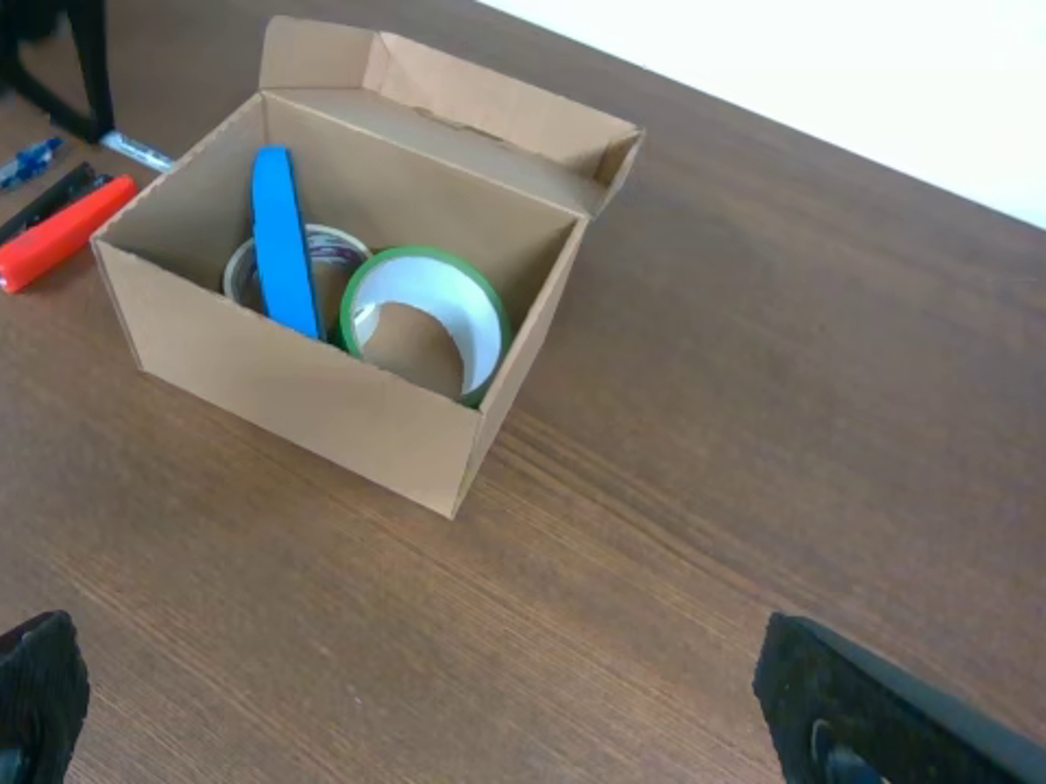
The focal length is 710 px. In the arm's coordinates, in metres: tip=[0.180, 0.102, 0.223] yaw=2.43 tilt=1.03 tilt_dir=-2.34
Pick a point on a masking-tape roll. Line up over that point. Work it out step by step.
Masking-tape roll: pixel (412, 275)
Where the gripper would land: below the picture
Gap right in the picture ≈ 0.008 m
Gap up in the picture ≈ 0.237 m
Picture right, in the arm's axes = (cos(yaw), sin(yaw)) = (cos(2.43), sin(2.43)) = (-0.757, 0.653)
Picture up, in the arm's axes = (-sin(yaw), cos(yaw)) = (-0.653, -0.757)
Move = gap right × picture right + gap up × picture up = 0.008 × (-0.757, 0.653) + 0.237 × (-0.653, -0.757) = (-0.161, -0.174) m
New position = tip + move = (0.180, 0.102) + (-0.161, -0.174) = (0.019, -0.072) m
Distance to move = √((-0.161)² + (-0.174)²) = 0.237 m
Lined up already (within 0.02 m)? 0.237 ≥ 0.02, so no
